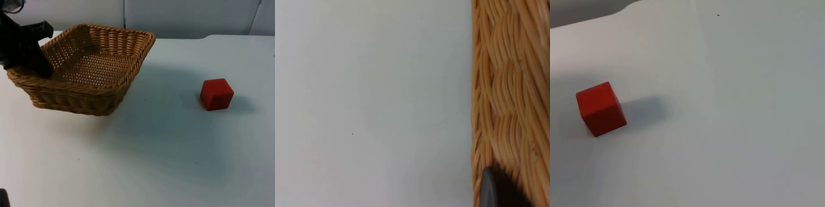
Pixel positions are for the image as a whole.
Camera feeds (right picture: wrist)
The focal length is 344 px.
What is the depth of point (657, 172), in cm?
46.2
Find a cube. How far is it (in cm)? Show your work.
Position in the image: (601, 109)
Edges: (591, 87), (608, 131)
Span in pixels = √((608 − 591)² + (131 − 87)²) = 47 px
True span ≈ 6.8 cm
Distance = focal length × true span / span in pixels = 344 × 6.8 / 47 = 49.8 cm
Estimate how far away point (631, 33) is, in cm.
66.9
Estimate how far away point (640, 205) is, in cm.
43.3
